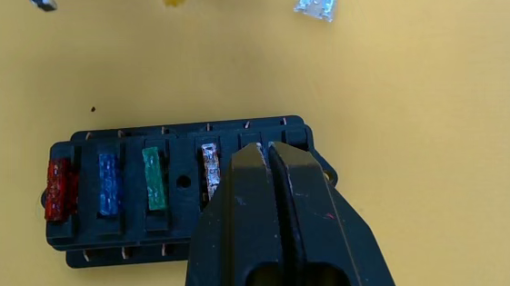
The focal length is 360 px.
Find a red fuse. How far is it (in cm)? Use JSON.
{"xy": [59, 206], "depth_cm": 11.1}
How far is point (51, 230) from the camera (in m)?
0.111
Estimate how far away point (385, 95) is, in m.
0.154
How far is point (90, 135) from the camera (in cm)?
13.8
